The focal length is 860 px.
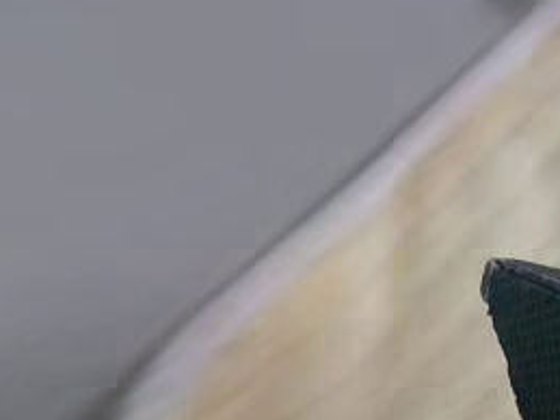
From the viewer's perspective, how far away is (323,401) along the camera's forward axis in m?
0.183

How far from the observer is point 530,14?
278 mm

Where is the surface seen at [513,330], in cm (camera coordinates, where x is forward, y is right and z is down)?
(10.7, 2.7, 1.4)

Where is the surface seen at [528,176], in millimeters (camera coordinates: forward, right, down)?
(226, 60, -8)

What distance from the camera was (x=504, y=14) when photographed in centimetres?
27.9

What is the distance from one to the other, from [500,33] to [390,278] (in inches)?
4.12

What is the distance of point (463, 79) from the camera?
0.257 metres

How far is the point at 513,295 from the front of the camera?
4.20 inches

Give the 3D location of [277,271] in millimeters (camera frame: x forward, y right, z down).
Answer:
(209, -1, 15)

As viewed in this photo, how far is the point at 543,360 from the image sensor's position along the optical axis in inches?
3.92

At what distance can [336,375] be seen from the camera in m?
0.187

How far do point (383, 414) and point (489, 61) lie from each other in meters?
0.124

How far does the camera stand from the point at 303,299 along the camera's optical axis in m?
0.202

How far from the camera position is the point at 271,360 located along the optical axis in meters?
0.191
